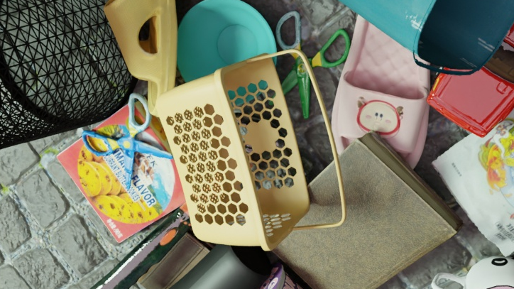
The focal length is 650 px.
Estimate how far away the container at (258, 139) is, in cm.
67.4
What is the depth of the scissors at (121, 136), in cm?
79.9
